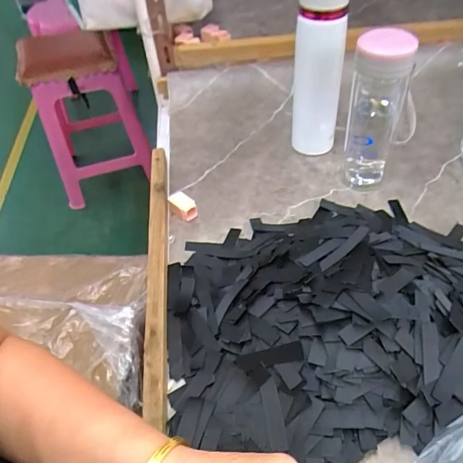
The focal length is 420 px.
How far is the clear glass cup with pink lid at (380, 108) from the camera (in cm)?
54.1
